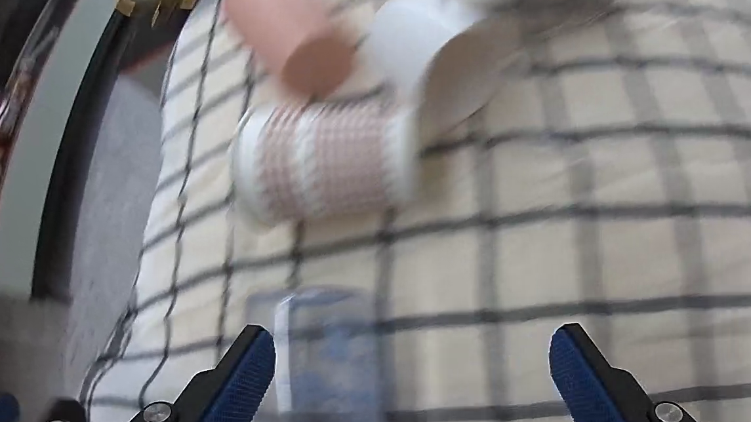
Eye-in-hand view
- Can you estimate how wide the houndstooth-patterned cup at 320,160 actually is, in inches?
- 2.4 inches.
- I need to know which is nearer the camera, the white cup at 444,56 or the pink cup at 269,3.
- The white cup.
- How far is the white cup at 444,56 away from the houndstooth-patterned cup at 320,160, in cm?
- 7.9 centimeters.
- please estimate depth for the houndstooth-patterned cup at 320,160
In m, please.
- 0.193 meters.
